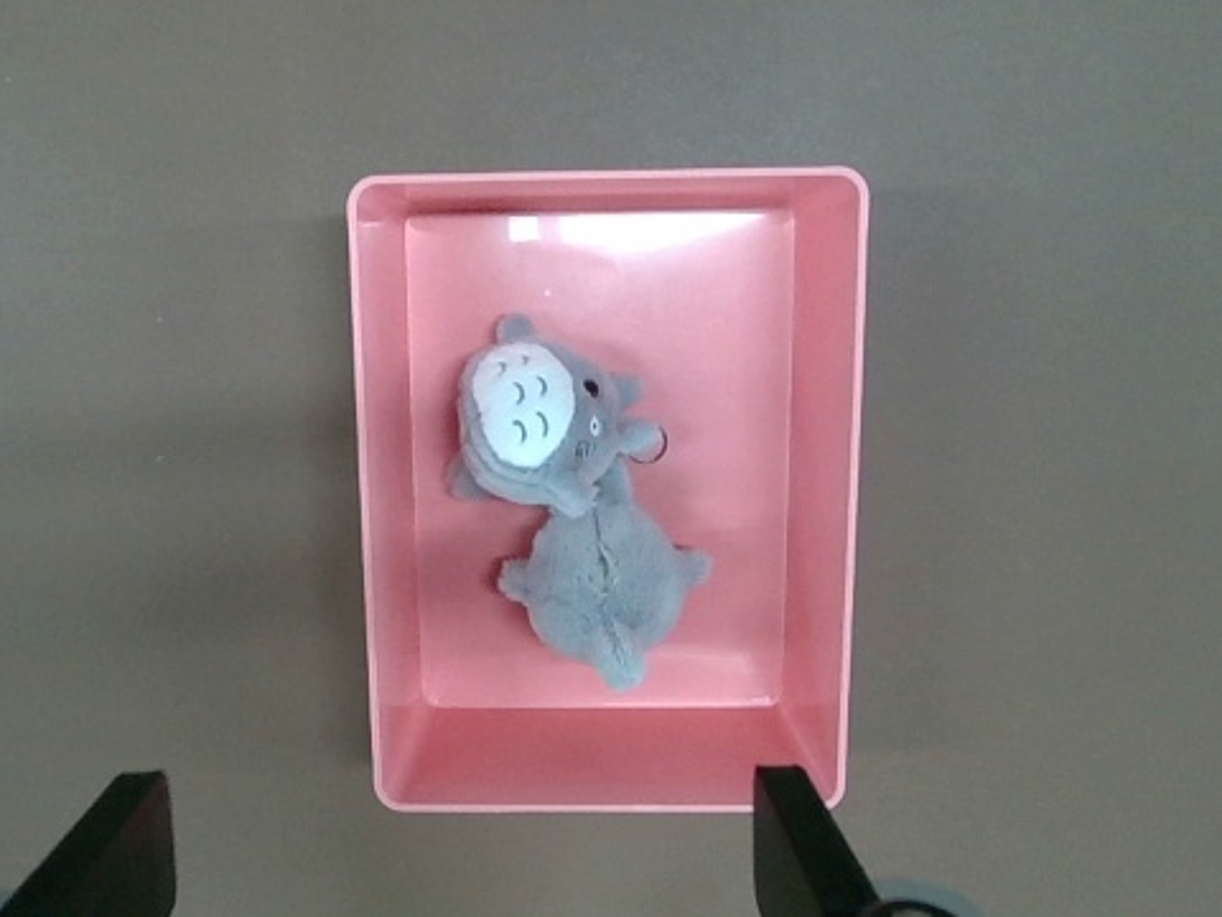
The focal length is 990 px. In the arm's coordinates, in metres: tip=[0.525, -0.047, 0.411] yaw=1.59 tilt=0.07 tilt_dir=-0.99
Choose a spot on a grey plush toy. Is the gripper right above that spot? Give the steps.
Grey plush toy: at (548, 429)
Spot straight below the gripper: (539, 443)
Error right in the picture ≈ 0.004 m
Error up in the picture ≈ 0.008 m
Picture right, in the arm's axes = (cos(yaw), sin(yaw)) = (cos(1.59), sin(1.59)) = (-0.019, 1.000)
Picture up, in the arm's axes = (-sin(yaw), cos(yaw)) = (-1.000, -0.019)
Move = error right × picture right + error up × picture up = 0.004 × (-0.019, 1.000) + 0.008 × (-1.000, -0.019) = (-0.008, 0.004) m
Target = tip + move = (0.525, -0.047) + (-0.008, 0.004) = (0.517, -0.043) m
Distance to move = √((-0.008)² + 0.004²) = 0.009 m
Lined up (within 0.02 m)? 0.009 < 0.02, so yes
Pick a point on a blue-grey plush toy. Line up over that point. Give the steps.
Blue-grey plush toy: at (604, 587)
Spot straight below the gripper: (539, 443)
Error right in the picture ≈ 0.033 m
Error up in the picture ≈ -0.078 m
Picture right, in the arm's axes = (cos(yaw), sin(yaw)) = (cos(1.59), sin(1.59)) = (-0.019, 1.000)
Picture up, in the arm's axes = (-sin(yaw), cos(yaw)) = (-1.000, -0.019)
Move = error right × picture right + error up × picture up = 0.033 × (-0.019, 1.000) + (-0.078) × (-1.000, -0.019) = (0.077, 0.034) m
Target = tip + move = (0.525, -0.047) + (0.077, 0.034) = (0.602, -0.013) m
Distance to move = √(0.077² + 0.034²) = 0.084 m
Lined up before moving (within 0.02 m)? 0.084 ≥ 0.02, so no
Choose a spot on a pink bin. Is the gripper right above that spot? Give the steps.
Pink bin: at (711, 284)
Spot straight below the gripper: (539, 443)
Error right in the picture ≈ 0.095 m
Error up in the picture ≈ 0.078 m
Picture right, in the arm's axes = (cos(yaw), sin(yaw)) = (cos(1.59), sin(1.59)) = (-0.019, 1.000)
Picture up, in the arm's axes = (-sin(yaw), cos(yaw)) = (-1.000, -0.019)
Move = error right × picture right + error up × picture up = 0.095 × (-0.019, 1.000) + 0.078 × (-1.000, -0.019) = (-0.080, 0.094) m
Target = tip + move = (0.525, -0.047) + (-0.080, 0.094) = (0.445, 0.047) m
Distance to move = √((-0.080)² + 0.094²) = 0.123 m
Lined up (within 0.02 m)? 0.123 ≥ 0.02, so no
